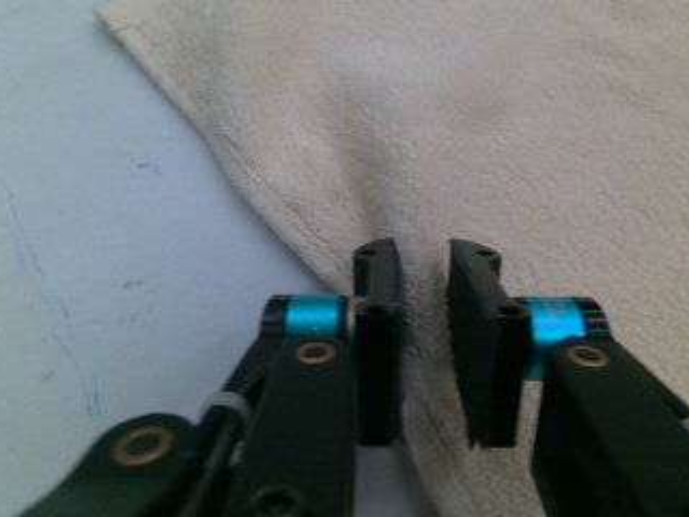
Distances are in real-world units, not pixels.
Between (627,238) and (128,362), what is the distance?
11.7 cm

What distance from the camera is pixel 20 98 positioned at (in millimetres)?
145

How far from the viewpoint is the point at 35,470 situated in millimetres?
100

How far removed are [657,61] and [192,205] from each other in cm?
14.8

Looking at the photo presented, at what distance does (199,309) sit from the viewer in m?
0.114

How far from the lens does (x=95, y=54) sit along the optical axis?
0.498ft

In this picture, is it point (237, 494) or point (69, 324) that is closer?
point (237, 494)

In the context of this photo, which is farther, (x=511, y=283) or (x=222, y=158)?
(x=222, y=158)

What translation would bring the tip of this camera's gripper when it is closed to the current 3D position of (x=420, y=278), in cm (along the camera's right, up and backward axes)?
(-0.1, 0.3, 1.5)

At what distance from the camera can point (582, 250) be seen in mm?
100

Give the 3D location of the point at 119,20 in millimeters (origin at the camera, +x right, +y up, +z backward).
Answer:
(-73, 77, -156)

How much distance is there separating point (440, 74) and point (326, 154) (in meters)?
0.045

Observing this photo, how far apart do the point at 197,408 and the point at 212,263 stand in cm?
3.5

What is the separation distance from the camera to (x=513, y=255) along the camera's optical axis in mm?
101

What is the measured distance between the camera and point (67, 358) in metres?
0.110

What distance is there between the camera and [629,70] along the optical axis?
13.8 cm

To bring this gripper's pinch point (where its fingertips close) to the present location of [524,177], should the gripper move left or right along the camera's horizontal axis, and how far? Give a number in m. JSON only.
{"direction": "right", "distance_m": 0.027}

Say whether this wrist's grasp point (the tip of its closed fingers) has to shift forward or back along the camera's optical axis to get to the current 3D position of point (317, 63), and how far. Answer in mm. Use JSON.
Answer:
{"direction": "forward", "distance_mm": 22}

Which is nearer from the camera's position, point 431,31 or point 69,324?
point 69,324

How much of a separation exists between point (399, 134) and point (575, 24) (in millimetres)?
89

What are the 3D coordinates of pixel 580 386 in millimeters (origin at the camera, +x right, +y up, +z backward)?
(31, -17, -60)

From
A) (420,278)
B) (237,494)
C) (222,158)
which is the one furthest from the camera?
(222,158)

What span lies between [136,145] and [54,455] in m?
0.081

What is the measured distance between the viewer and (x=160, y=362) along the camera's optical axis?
0.357 ft

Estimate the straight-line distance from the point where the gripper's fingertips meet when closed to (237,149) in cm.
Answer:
5.6

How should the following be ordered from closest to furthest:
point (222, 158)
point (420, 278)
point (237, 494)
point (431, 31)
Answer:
point (237, 494) < point (420, 278) < point (222, 158) < point (431, 31)

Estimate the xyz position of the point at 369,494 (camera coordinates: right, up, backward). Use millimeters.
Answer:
(5, -48, -95)
